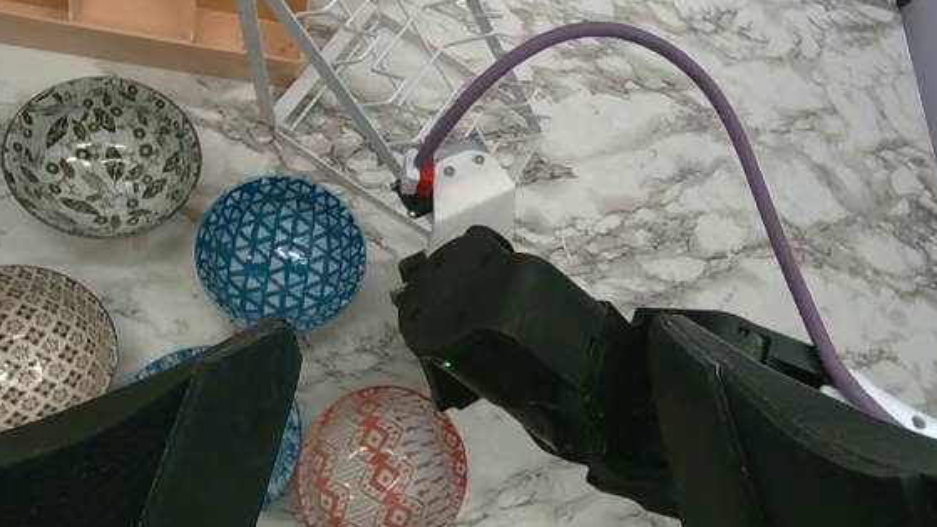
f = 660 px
direction to move the blue-and-white bowl seen at (281, 245) to reach the white flower-patterned bowl seen at (99, 154), left or right: left
the on-screen vertical direction for getting the blue-and-white bowl seen at (281, 245) to the white flower-patterned bowl seen at (99, 154) is up
